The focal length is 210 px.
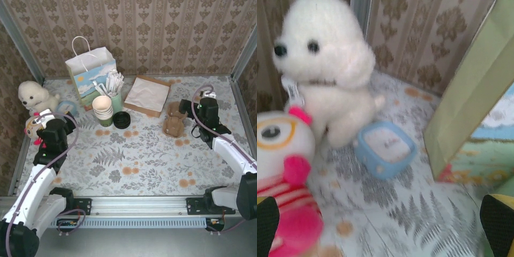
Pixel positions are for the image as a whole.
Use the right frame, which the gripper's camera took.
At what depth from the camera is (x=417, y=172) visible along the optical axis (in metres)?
0.373

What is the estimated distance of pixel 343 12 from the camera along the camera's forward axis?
25.8 centimetres

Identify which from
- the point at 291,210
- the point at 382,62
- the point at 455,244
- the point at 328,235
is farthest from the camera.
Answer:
the point at 382,62

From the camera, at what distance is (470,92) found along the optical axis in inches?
11.38

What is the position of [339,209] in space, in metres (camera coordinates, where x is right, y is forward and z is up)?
(-0.067, 0.300, -0.118)

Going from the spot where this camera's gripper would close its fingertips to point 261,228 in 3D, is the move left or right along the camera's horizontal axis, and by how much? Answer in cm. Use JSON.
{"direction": "left", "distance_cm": 4.7}

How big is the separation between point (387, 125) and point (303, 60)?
187 millimetres

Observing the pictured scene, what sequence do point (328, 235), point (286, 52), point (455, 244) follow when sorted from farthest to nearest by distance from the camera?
point (455, 244) > point (328, 235) > point (286, 52)

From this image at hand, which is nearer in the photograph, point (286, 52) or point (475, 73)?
point (286, 52)

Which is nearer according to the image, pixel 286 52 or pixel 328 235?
pixel 286 52

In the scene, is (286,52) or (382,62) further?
(382,62)

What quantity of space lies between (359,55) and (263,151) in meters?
0.169

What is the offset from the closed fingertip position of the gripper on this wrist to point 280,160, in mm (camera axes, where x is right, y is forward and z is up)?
(-119, 142, -3)

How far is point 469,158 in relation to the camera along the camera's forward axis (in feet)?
1.042

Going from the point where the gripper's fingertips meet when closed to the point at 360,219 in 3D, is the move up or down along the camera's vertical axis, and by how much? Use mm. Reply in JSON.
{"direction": "down", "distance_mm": 96}

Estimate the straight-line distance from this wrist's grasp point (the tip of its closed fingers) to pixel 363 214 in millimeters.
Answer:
230

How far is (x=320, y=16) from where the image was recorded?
24.6 centimetres

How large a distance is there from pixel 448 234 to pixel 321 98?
0.274m

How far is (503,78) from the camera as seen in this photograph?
0.761ft

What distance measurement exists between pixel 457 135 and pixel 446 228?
0.460ft

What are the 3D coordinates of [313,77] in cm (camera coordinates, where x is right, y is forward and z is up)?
(-9.8, 27.5, 6.9)

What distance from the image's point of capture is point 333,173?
1.103 ft

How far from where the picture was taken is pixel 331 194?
31.2 centimetres

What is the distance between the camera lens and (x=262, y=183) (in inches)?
8.98

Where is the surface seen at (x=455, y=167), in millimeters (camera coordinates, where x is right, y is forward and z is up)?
(110, 334, -61)

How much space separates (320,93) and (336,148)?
109 mm

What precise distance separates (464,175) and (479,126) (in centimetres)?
12.4
